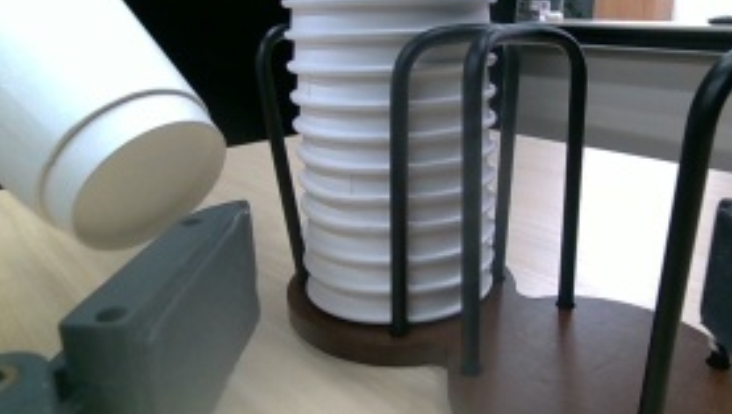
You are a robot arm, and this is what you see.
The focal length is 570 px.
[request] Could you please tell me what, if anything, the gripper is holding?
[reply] The gripper does not appear to be holding anything, as its dark jaws are wide apart.
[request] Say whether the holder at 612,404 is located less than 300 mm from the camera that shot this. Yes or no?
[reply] yes
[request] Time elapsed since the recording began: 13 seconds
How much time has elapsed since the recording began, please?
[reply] 13 seconds
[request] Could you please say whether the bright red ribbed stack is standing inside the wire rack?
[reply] The ribbed stack is inside the wire rack, but it is white rather than bright red.
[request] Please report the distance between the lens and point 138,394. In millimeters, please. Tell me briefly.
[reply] In camera coordinates, point 138,394 has a depth of 65 mm.
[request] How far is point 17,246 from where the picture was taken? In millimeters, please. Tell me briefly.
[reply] The range from the camera to point 17,246 is 378 mm.
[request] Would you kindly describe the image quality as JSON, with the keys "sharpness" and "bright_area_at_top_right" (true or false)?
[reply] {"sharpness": "slightly soft", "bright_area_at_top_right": true}
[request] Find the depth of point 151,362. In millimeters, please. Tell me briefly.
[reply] The camera sees point 151,362 at a depth of 65 mm.
